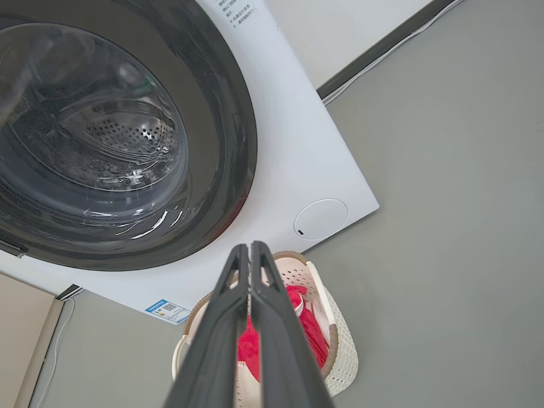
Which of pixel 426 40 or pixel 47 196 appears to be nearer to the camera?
pixel 47 196

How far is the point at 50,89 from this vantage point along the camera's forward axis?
0.35m

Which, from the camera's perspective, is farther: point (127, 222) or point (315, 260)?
point (315, 260)

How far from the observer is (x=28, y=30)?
268 mm

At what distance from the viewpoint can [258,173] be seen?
1.490 ft

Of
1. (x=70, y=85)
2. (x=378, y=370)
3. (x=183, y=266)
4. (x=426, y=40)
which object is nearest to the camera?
(x=70, y=85)

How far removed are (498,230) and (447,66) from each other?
0.46 m

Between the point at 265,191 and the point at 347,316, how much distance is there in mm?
266

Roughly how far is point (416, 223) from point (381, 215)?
6.9 cm

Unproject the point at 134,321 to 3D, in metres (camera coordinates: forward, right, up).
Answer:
(0.872, -0.450, -0.385)

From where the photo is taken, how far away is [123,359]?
80.8cm

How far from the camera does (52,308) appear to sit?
126.8cm

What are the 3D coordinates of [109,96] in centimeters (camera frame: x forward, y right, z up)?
(37.9, -23.4, 15.6)

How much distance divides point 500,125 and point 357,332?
0.47 metres

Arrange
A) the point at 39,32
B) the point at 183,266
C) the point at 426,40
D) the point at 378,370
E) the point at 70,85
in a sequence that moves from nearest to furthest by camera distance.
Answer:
the point at 39,32 < the point at 70,85 < the point at 378,370 < the point at 183,266 < the point at 426,40

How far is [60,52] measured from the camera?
309mm

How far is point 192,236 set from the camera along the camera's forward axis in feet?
1.58

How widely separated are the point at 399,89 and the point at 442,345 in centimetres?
61.1

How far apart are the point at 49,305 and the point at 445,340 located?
1.62 metres

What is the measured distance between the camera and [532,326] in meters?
0.37

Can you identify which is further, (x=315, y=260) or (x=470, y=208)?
(x=315, y=260)

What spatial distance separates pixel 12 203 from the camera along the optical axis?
39.7cm

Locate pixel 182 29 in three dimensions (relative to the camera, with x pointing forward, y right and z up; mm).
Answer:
(277, -93, 181)
